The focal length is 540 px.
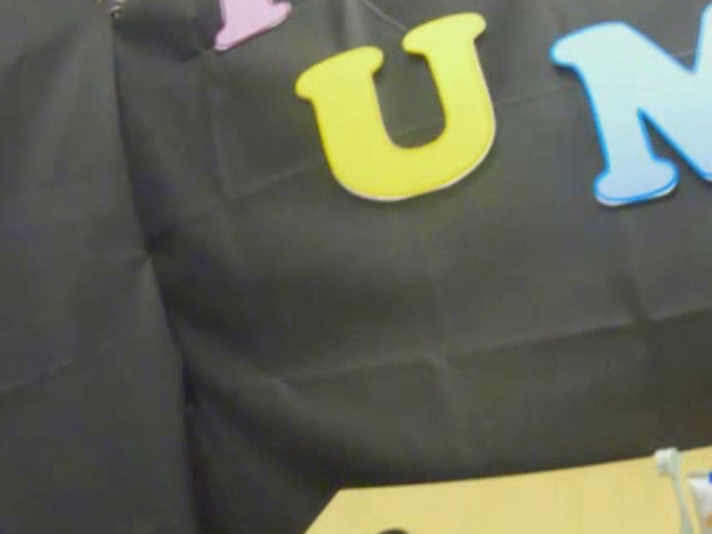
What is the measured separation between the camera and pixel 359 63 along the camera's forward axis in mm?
772

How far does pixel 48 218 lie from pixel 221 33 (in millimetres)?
464

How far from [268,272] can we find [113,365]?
1.154 ft

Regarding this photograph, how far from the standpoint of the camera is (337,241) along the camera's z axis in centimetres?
80.8

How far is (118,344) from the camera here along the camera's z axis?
0.91m

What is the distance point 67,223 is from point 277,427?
567 mm

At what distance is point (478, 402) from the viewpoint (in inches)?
28.53

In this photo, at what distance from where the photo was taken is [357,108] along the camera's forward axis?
30.52 inches

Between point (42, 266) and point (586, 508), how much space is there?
92.4 centimetres

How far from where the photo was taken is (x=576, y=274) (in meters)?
0.66

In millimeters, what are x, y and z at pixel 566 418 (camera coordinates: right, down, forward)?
(292, 238, 668)

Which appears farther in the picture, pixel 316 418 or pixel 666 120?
pixel 316 418

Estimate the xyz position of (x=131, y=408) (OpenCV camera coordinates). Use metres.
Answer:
(-0.426, 0.272, 0.891)

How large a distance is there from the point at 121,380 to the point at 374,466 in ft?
1.62

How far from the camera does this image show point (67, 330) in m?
0.82

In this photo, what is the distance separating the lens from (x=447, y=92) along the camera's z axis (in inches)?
28.42

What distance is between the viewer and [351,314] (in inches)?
31.76

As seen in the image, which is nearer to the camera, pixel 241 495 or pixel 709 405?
pixel 709 405

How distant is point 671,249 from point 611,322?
139mm

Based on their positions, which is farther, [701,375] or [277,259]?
[277,259]

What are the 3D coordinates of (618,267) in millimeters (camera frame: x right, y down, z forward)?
(339, -7, 634)
